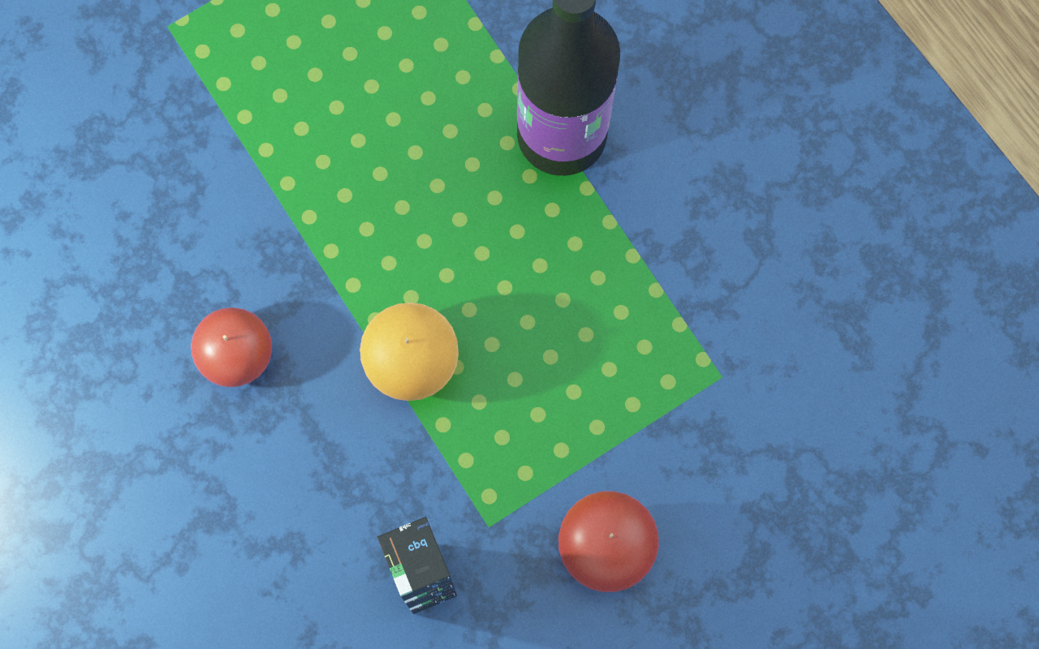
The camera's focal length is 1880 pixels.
For this image, determine the depth of the bottle seen at 566,87. Measure in feet. Just the number.
4.5
State how much farther from the camera the spot at pixel 903,107 is than the box seen at 417,565. Measure in feet. Just the number.
0.9
Give the depth of the spot at pixel 194,354 relative to the camera. Measure in feet. Just the number.
4.9
What's the depth to the spot at pixel 28,530 in feet? Just the number.
4.9
Find the distance between the spot at pixel 568,105 and the camera. Measure in feet. Just the number.
4.6
Tell me the distance from the viewpoint to the spot at pixel 563,556. Measure in feet. Just the number.
4.8
